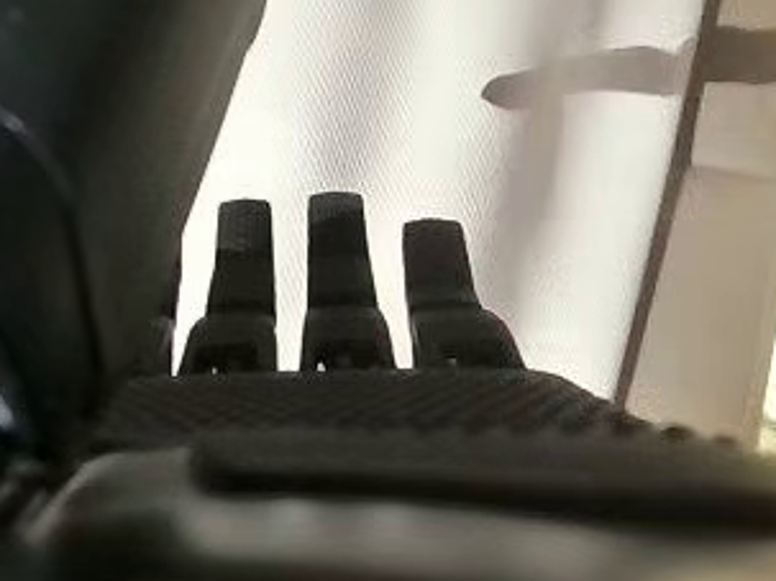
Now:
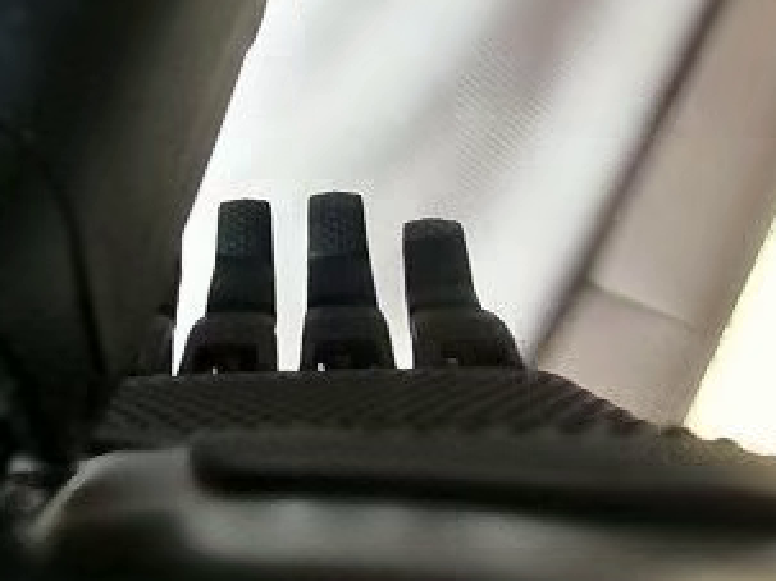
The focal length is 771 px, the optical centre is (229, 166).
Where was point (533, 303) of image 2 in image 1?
out of view
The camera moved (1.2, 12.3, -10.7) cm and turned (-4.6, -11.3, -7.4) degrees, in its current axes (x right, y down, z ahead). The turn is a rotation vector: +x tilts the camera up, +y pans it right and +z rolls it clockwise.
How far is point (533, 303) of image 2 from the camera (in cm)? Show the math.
In image 1: out of view, so can't triangulate
Depth ~ 47.8 cm
